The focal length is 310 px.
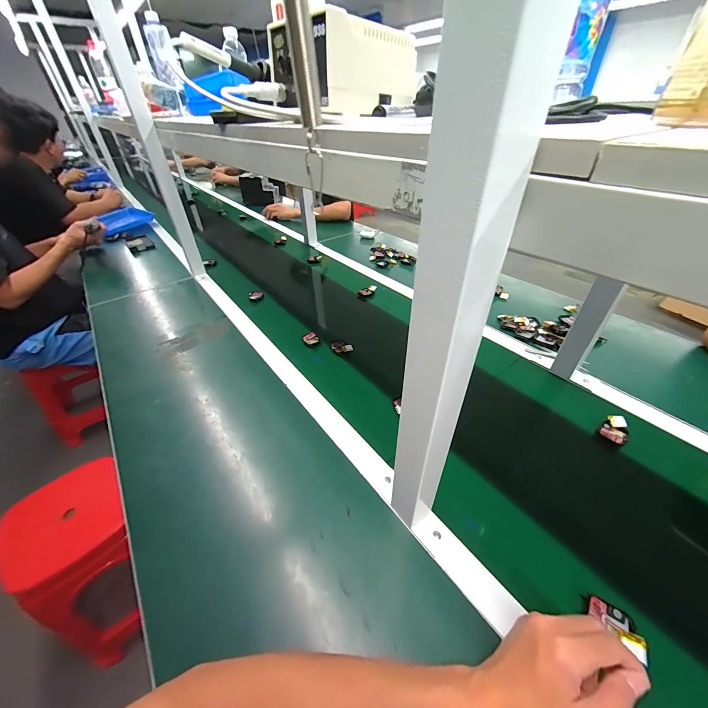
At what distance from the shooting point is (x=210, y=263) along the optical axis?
3.473ft

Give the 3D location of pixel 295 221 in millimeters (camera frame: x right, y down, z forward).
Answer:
(-281, -635, 1469)

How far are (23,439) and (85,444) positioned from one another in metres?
0.255

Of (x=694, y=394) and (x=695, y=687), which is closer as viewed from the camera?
(x=695, y=687)

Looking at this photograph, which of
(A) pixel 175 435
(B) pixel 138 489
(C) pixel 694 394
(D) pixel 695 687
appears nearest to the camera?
(D) pixel 695 687

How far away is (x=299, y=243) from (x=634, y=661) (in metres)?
1.306

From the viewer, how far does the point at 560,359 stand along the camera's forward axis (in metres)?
0.594

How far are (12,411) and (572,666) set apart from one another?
1.934 m

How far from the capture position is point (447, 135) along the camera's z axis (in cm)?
15.6

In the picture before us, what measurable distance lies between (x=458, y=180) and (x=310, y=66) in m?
0.087

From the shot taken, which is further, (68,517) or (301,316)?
(301,316)

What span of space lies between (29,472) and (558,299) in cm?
206.2

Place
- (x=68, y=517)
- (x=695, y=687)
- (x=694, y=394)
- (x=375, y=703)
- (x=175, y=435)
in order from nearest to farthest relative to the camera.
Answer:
(x=375, y=703) → (x=695, y=687) → (x=175, y=435) → (x=694, y=394) → (x=68, y=517)

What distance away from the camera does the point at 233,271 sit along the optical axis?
3.849ft

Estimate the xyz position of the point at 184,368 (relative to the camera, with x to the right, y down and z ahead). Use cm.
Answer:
(-37.1, 3.1, 67.0)

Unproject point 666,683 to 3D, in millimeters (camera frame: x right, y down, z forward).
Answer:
(308, 324, 302)

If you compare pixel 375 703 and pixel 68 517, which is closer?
pixel 375 703

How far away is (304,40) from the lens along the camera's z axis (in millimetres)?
110

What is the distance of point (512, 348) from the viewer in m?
0.678

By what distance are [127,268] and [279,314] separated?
2.353 feet

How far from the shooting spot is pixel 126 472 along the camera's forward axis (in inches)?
18.35

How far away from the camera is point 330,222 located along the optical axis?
1.298 metres

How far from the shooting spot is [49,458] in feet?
4.222
